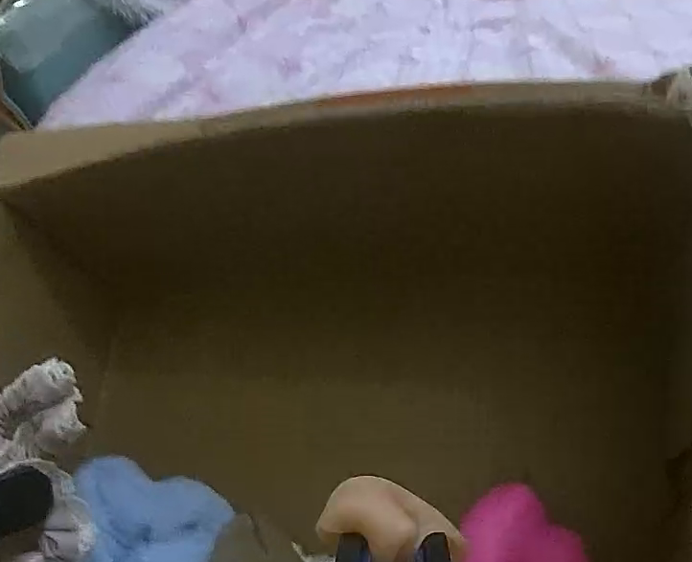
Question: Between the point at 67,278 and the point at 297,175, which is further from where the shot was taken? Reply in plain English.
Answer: The point at 67,278, by depth.

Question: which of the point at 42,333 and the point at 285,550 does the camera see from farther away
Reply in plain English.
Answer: Probably the point at 42,333.

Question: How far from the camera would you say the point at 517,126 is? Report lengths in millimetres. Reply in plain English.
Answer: About 163 mm from the camera.

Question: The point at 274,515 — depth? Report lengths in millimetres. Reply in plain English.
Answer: The point at 274,515 sits about 229 mm away.

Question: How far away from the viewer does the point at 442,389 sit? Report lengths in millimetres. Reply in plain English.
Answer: 232 mm or so.

